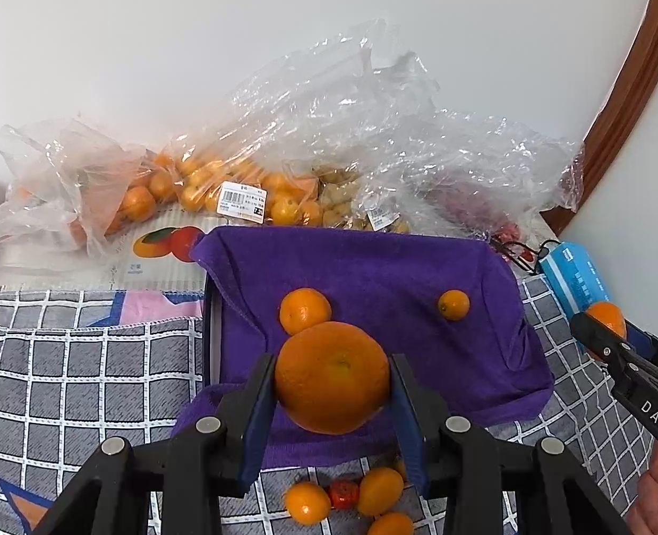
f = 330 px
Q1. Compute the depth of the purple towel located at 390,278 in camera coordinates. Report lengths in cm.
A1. 34.7 cm

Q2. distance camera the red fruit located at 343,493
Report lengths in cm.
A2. 19.3 cm

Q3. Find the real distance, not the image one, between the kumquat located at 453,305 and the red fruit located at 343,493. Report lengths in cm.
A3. 20.8 cm

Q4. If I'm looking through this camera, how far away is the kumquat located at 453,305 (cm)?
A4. 31.3 cm

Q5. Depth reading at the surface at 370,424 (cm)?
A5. 24.3 cm

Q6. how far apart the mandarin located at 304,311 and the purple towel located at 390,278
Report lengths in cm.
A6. 12.5 cm

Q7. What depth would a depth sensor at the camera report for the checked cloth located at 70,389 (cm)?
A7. 19.8 cm

